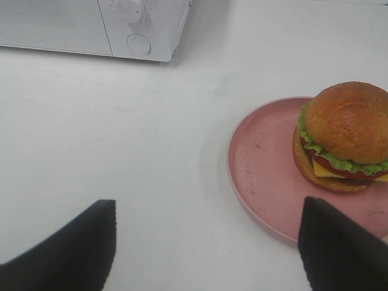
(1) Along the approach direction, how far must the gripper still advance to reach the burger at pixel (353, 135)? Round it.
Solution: 0.21 m
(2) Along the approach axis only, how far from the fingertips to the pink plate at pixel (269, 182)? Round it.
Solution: 0.25 m
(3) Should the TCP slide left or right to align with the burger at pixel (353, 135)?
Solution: right
